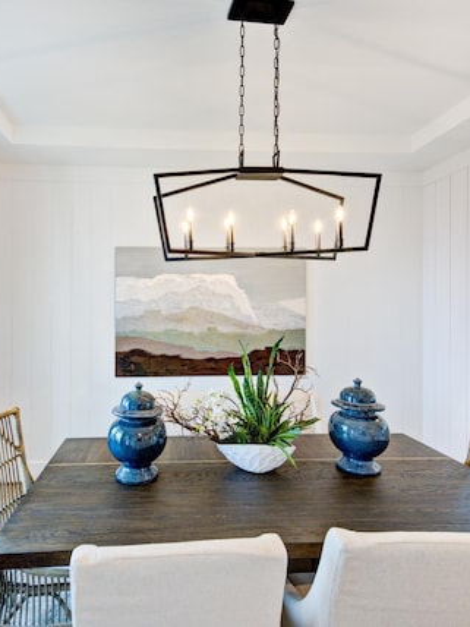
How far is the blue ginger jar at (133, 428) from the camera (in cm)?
187.2
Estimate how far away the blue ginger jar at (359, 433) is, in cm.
196.3
